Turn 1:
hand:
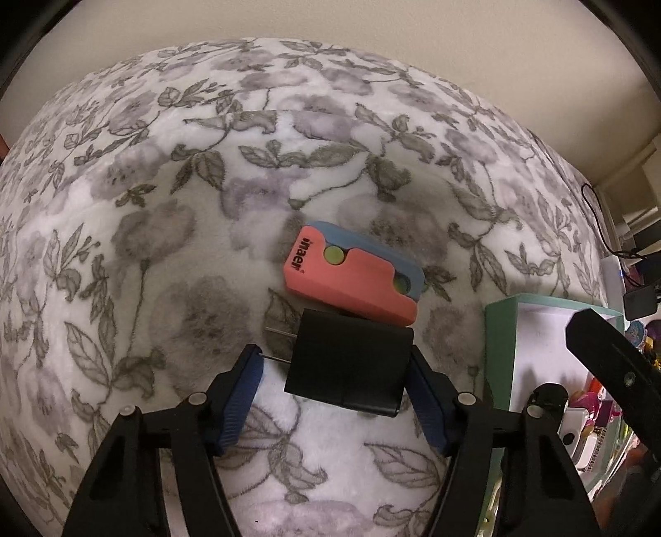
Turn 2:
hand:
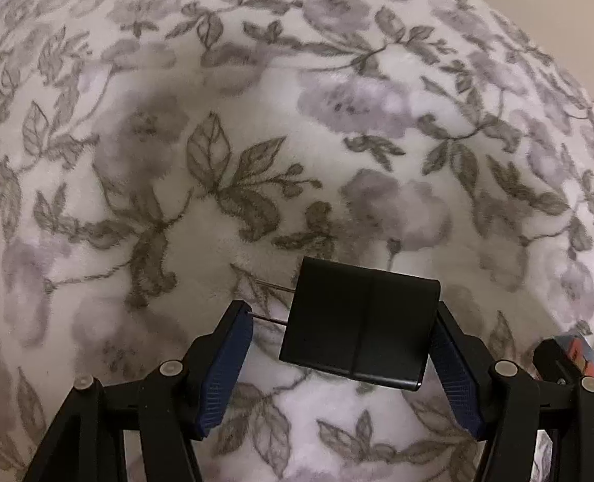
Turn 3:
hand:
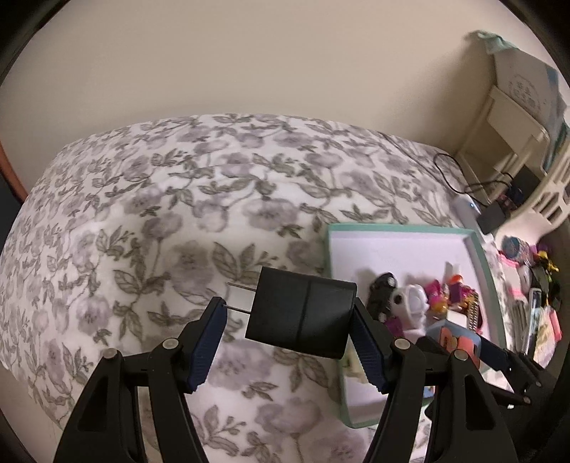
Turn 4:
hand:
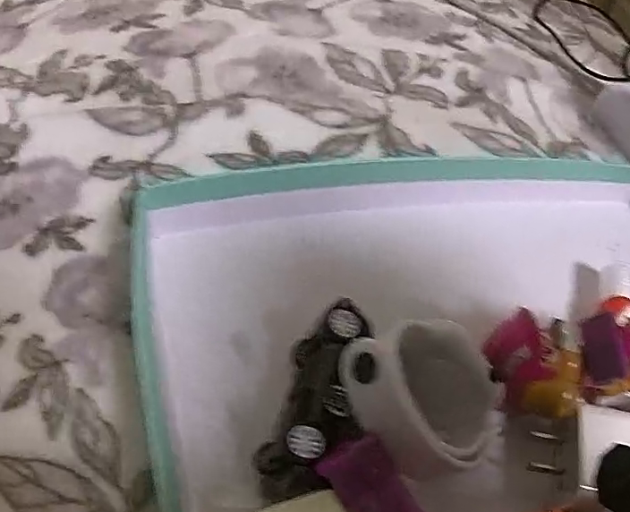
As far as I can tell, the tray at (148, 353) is 182 mm from the camera.
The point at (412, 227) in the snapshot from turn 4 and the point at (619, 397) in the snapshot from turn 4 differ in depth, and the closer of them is the point at (619, 397) in the snapshot from turn 4.
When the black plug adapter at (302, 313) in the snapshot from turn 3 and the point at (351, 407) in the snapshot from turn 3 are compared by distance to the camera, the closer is the black plug adapter at (302, 313) in the snapshot from turn 3.
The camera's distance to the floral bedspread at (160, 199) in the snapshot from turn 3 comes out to 301 mm.
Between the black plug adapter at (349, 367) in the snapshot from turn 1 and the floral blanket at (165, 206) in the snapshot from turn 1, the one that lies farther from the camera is the floral blanket.
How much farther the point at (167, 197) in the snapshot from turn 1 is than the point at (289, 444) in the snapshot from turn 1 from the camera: 25 mm.
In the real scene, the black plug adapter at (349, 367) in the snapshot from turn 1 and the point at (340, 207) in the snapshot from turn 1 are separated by 97 mm, point to point.
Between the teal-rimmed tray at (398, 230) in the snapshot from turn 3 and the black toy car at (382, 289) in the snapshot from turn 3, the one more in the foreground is the black toy car.
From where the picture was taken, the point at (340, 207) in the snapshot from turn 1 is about 154 mm away.
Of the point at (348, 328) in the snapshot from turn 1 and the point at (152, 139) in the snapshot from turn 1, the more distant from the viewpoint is the point at (152, 139) in the snapshot from turn 1.
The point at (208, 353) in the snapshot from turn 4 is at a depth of 209 mm.
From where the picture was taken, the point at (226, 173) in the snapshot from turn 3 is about 326 mm away.
